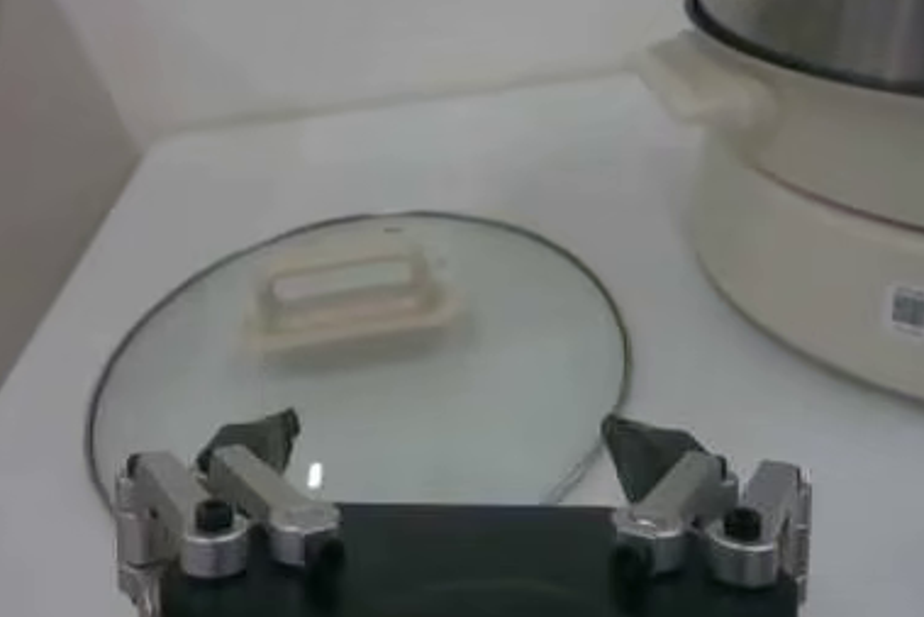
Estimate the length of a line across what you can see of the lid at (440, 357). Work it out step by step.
True size: about 28.2 cm
Endpoints: (116, 353), (631, 360)
Size in pixels = sqrt((631 - 116)^2 + (360 - 353)^2) = 515 px
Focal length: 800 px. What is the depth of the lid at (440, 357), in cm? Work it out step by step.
Distance = focal length * true size / size in pixels = 800 * 28.2 / 515 = 43.8 cm
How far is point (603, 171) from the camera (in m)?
0.565
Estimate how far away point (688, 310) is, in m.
0.427
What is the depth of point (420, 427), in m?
0.381
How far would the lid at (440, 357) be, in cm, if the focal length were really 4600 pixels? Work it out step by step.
Distance = focal length * true size / size in pixels = 4600 * 28.2 / 515 = 251.9 cm
